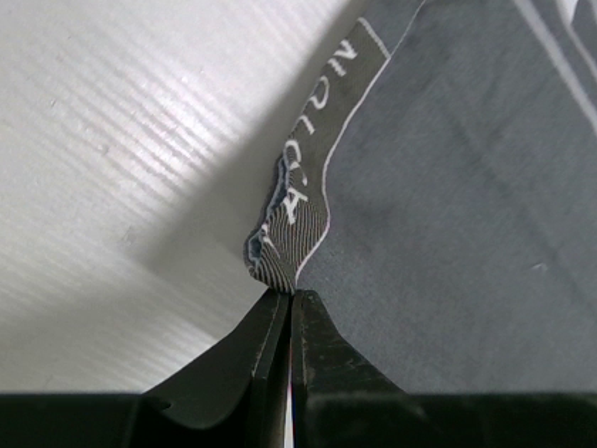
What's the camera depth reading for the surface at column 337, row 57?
Close to 7.1 inches.

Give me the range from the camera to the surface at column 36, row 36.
Depth: 5.3 inches.

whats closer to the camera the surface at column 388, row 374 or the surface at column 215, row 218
The closer one is the surface at column 215, row 218.

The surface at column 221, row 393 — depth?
Around 3.1 inches.

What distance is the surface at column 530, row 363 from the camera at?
Looks like 10.2 inches.

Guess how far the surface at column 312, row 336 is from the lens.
4.1 inches or so.

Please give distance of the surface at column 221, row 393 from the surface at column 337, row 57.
Somewhere around 5.2 inches.

